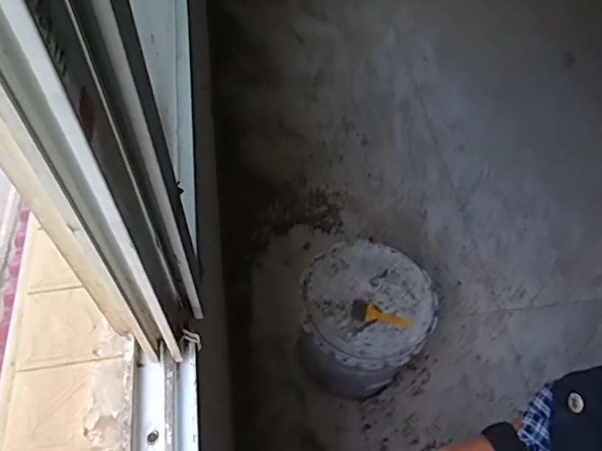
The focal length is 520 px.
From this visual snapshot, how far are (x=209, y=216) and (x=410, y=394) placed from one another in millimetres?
713

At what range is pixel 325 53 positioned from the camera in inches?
78.04

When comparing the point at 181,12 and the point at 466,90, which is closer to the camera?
the point at 181,12

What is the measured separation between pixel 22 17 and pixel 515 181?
1.697 metres

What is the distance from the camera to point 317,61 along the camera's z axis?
196.8cm

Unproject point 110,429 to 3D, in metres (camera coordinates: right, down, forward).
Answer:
(-0.209, 0.224, 0.564)

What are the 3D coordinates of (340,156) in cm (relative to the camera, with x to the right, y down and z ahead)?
(13.1, -23.2, 172.0)

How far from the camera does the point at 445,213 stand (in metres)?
1.601

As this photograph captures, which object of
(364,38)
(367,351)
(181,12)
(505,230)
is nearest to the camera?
(181,12)

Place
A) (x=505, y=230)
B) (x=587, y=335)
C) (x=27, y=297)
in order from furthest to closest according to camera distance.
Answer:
(x=505, y=230)
(x=587, y=335)
(x=27, y=297)

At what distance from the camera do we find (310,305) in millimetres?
1129

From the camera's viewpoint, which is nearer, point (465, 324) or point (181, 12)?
point (181, 12)

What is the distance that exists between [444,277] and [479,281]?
103 millimetres

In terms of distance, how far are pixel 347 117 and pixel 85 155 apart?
1579 millimetres

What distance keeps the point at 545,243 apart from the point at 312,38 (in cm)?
113.7

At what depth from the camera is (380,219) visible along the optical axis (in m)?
1.622

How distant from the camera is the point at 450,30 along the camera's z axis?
2.074 metres

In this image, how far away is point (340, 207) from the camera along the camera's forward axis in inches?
63.67

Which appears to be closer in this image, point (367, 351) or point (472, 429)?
point (367, 351)

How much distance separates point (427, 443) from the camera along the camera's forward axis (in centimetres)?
128.3

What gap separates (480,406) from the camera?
4.400ft

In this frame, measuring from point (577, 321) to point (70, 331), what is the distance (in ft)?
4.417

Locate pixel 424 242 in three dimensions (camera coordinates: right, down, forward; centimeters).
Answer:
(37.4, 5.0, 155.5)
